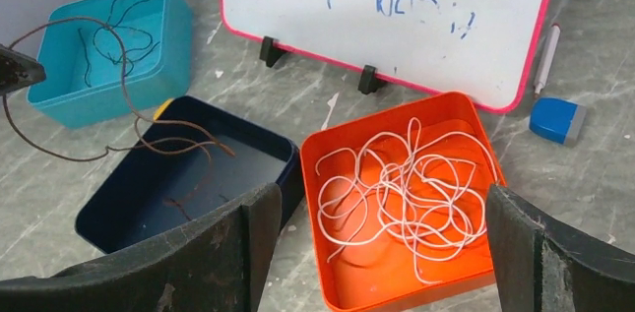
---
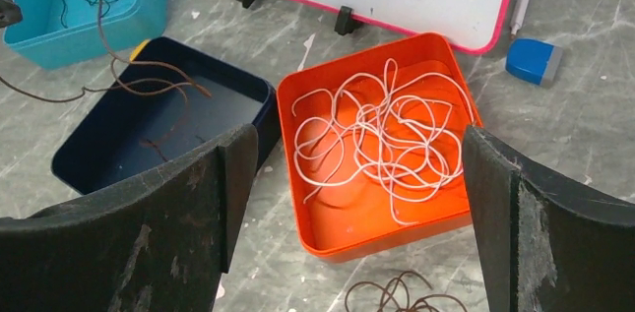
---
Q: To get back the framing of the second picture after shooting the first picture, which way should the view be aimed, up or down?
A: down
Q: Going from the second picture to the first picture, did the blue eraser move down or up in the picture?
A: down
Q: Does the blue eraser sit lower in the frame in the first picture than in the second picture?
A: yes
